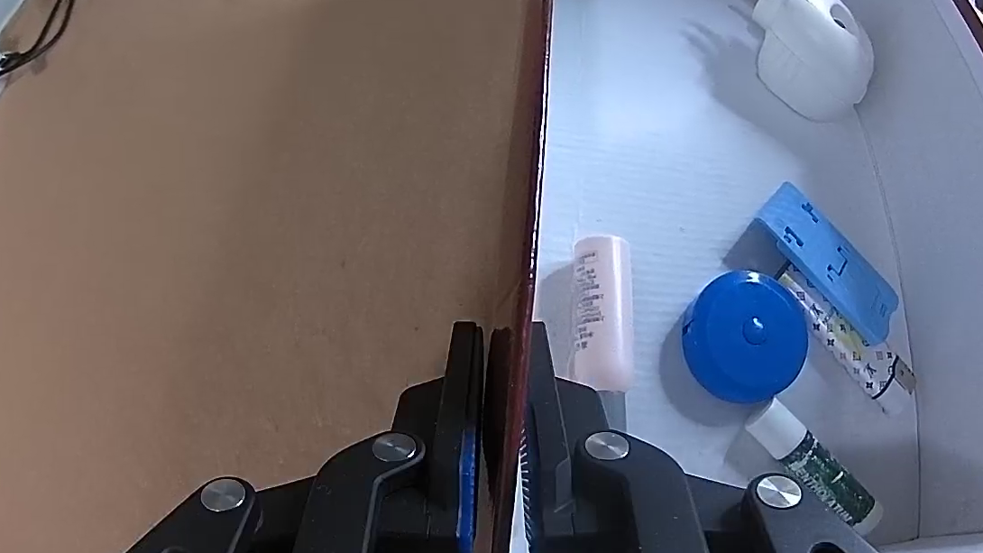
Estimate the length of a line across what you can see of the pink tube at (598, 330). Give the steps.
Real span ≈ 2.1 cm
Endpoints: (570, 328), (633, 333)
Apparent span = √((633 - 570)² + (333 - 328)²) = 63 px
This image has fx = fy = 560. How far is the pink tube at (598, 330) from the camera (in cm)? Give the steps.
Depth = focal length · real span / apparent span = 560 · 2.1 / 63 = 18.7 cm
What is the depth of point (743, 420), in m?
0.179
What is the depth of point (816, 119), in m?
0.250
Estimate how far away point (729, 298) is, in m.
0.188
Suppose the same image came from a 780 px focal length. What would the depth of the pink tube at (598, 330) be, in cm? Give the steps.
Depth = focal length · real span / apparent span = 780 · 2.1 / 63 = 26.0 cm
